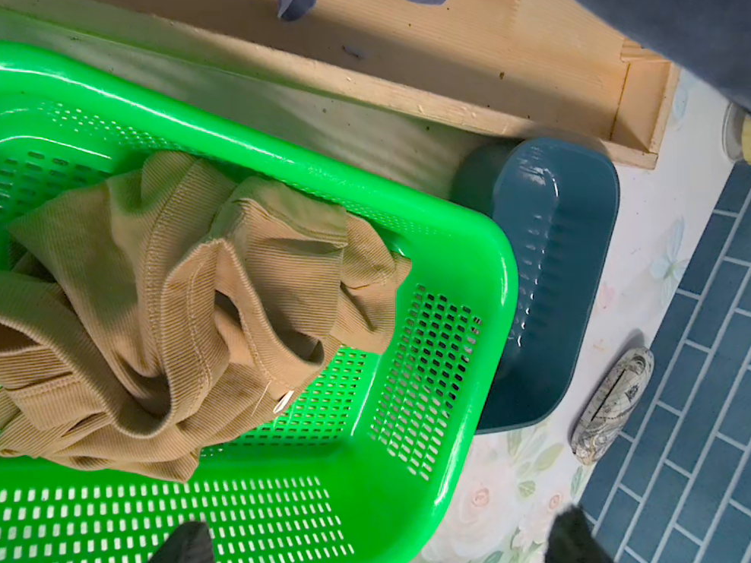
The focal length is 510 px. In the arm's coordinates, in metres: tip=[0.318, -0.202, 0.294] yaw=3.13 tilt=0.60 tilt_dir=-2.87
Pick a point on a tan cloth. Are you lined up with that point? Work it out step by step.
Tan cloth: at (187, 291)
Where the gripper would land if lowered straight down: (157, 238)
Error right in the picture ≈ 0.008 m
Error up in the picture ≈ -0.025 m
Picture right, in the arm's axes = (cos(yaw), sin(yaw)) = (cos(3.13), sin(3.13)) = (-1.000, 0.012)
Picture up, in the arm's axes = (-sin(yaw), cos(yaw)) = (-0.012, -1.000)
Move = error right × picture right + error up × picture up = 0.008 × (-1.000, 0.012) + (-0.025) × (-0.012, -1.000) = (-0.008, 0.025) m
New position = tip + move = (0.318, -0.202) + (-0.008, 0.025) = (0.310, -0.177) m
Distance to move = √((-0.008)² + 0.025²) = 0.026 m
Lined up (within 0.02 m)? 0.026 ≥ 0.02, so no
